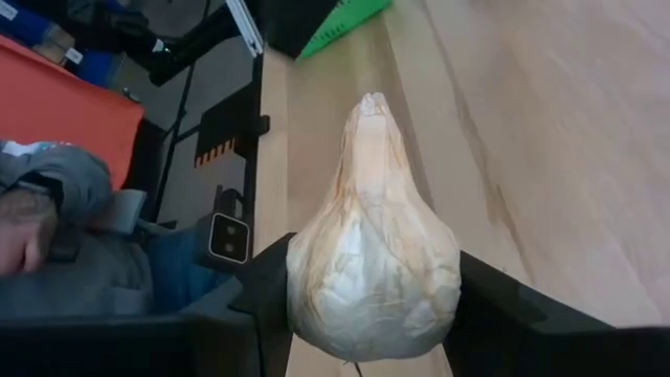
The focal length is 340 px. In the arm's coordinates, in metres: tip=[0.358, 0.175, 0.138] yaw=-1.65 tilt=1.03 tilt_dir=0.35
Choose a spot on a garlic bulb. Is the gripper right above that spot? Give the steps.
Garlic bulb: pixel (373, 293)
Going straight down, the gripper lands at: (368, 248)
Gap right in the picture ≈ 0.016 m
Gap up in the picture ≈ -0.022 m
Picture right, in the arm's axes = (cos(yaw), sin(yaw)) = (cos(-1.65), sin(-1.65)) = (-0.079, -0.997)
Picture up, in the arm's axes = (-sin(yaw), cos(yaw)) = (0.997, -0.079)
Move = gap right · picture right + gap up · picture up = 0.016 · (-0.079, -0.997) + (-0.022) · (0.997, -0.079) = (-0.023, -0.014) m
New position = tip + move = (0.358, 0.175) + (-0.023, -0.014) = (0.335, 0.161) m
Length of the move = √((-0.023)² + (-0.014)²) = 0.027 m
Lined up (within 0.02 m)? 0.027 ≥ 0.02, so no
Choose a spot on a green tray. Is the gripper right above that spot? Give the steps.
Green tray: pixel (342, 17)
Going straight down, the gripper lands at: (368, 248)
Gap right in the picture ≈ -0.077 m
Gap up in the picture ≈ 0.332 m
Picture right, in the arm's axes = (cos(yaw), sin(yaw)) = (cos(-1.65), sin(-1.65)) = (-0.079, -0.997)
Picture up, in the arm's axes = (-sin(yaw), cos(yaw)) = (0.997, -0.079)
Move = gap right · picture right + gap up · picture up = -0.077 · (-0.079, -0.997) + 0.332 · (0.997, -0.079) = (0.337, 0.051) m
New position = tip + move = (0.358, 0.175) + (0.337, 0.051) = (0.695, 0.226) m
Length of the move = √(0.337² + 0.051²) = 0.341 m
Lined up (within 0.02 m)? 0.341 ≥ 0.02, so no
